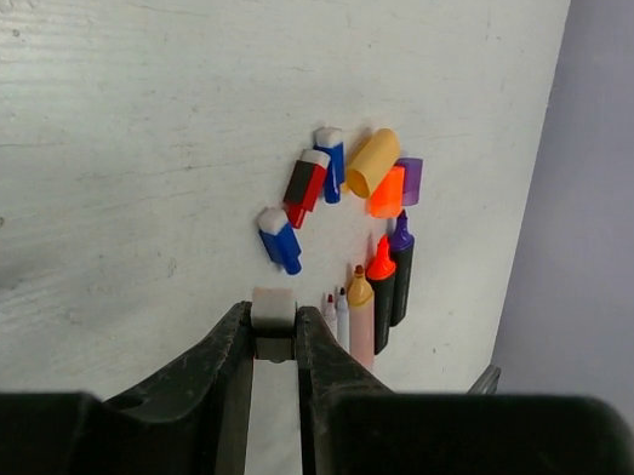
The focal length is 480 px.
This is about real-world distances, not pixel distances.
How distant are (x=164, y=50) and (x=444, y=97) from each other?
0.259 meters

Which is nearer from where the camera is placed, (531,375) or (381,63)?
(381,63)

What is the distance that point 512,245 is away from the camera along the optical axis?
2.239 ft

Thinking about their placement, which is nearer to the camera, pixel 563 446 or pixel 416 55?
pixel 563 446

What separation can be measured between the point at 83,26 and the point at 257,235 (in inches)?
4.67

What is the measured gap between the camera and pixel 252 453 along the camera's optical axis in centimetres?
27.9

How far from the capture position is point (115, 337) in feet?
0.592

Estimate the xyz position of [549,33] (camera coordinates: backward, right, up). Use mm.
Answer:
(-569, 267, 234)

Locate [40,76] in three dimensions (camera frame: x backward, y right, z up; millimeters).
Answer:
(-138, -82, 47)

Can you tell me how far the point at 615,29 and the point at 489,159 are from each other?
28.8 cm

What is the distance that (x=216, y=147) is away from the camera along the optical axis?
200 millimetres

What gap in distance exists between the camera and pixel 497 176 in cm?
54.2

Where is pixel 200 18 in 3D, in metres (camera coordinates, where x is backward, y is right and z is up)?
(-0.179, -0.044, 0.082)

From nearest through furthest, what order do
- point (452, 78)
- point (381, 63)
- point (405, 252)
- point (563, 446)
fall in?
point (563, 446)
point (381, 63)
point (405, 252)
point (452, 78)

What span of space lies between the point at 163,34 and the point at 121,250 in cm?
7.9

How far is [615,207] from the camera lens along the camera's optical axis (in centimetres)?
66.3

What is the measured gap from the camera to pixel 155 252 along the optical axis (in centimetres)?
18.7

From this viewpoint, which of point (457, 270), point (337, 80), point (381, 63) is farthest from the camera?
point (457, 270)

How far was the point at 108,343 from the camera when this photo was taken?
17.8cm

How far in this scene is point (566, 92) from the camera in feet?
2.172

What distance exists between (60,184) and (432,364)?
1.498 feet

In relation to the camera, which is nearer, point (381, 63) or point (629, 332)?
point (381, 63)

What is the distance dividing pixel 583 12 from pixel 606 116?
135 millimetres
